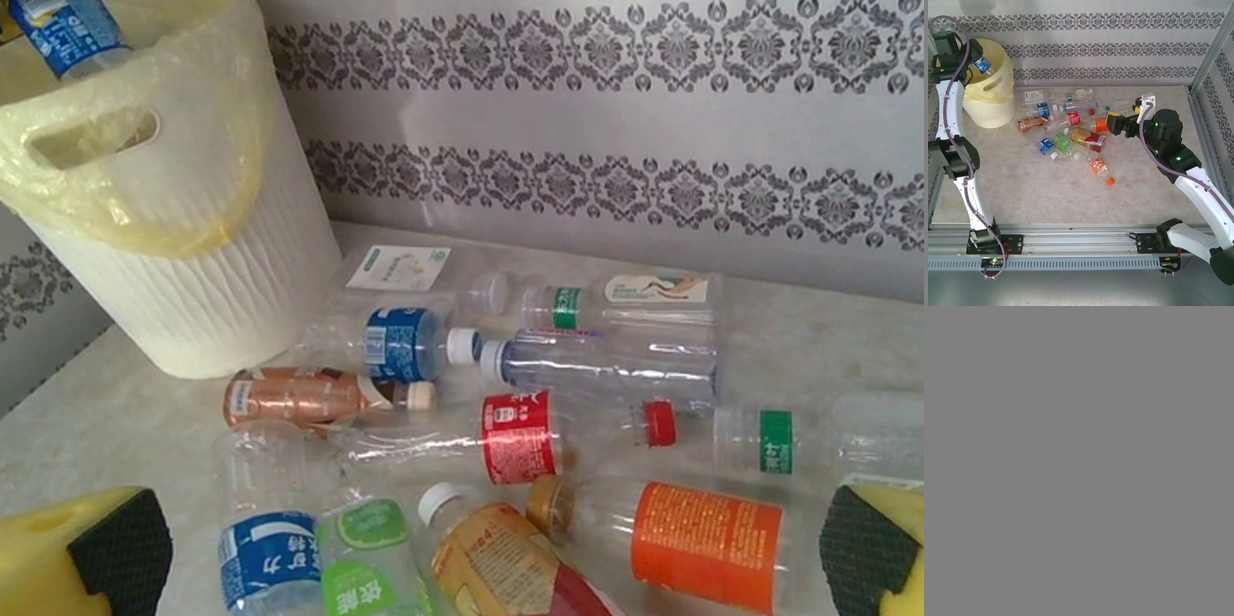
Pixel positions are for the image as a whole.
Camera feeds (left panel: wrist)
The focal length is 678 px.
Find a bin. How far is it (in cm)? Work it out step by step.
Pixel: (167, 258)
Opposite edges: (26, 223), (297, 135)
Size in pixels = sqrt((297 - 26)^2 + (223 - 135)^2) = 285 px
Actual size ≈ 22.0 cm
Distance = focal length * actual size / size in pixels = 678 * 22.0 / 285 = 52.3 cm
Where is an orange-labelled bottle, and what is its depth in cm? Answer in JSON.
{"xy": [708, 546], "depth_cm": 35.8}
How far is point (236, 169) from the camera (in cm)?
54.0
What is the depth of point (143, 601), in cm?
8.9
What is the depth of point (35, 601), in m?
0.069
